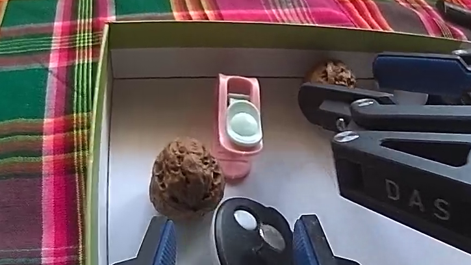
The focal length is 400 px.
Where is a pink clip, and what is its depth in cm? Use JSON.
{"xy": [238, 127], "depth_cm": 15.6}
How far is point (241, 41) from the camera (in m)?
0.187
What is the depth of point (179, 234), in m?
0.145
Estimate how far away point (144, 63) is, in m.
0.187
